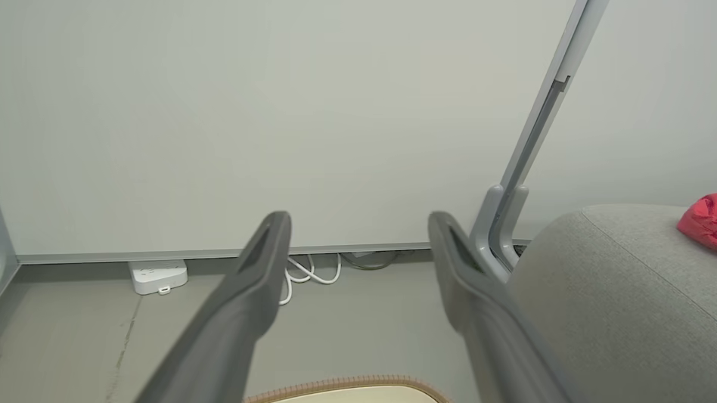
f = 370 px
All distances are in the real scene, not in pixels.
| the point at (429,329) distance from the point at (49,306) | 0.704 metres |
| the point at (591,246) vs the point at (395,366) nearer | the point at (591,246) |
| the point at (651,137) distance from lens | 0.902 metres |
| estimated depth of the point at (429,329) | 0.761 metres |
